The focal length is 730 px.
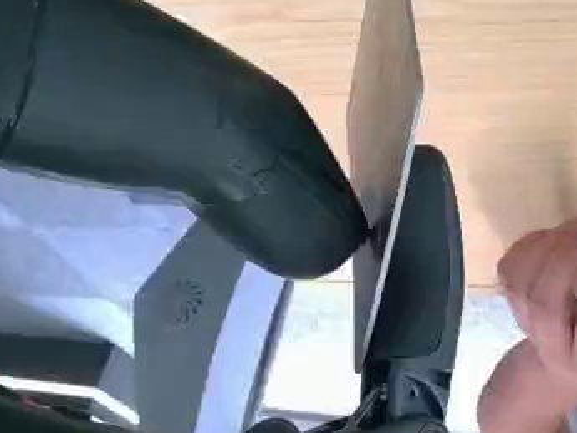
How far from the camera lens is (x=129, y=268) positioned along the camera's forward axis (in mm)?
2503

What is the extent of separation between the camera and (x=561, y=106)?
0.390m

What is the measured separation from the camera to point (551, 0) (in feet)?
1.102

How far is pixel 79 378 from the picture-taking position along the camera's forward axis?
305.3cm

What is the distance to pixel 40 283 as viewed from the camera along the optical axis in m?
2.827

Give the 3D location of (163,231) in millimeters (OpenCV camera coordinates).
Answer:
(-362, 50, 2200)

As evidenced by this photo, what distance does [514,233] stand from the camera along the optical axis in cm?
50.8

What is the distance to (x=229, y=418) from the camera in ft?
4.370

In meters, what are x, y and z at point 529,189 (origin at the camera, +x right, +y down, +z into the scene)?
(0.157, -0.018, 0.462)

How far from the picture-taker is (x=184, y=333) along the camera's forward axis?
1305mm

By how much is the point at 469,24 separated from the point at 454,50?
22 mm

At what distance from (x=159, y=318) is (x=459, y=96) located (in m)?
1.025

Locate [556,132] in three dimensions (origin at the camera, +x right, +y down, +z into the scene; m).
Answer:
(0.155, -0.049, 0.410)

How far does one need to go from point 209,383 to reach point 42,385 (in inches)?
81.56

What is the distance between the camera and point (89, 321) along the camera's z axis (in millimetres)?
3062
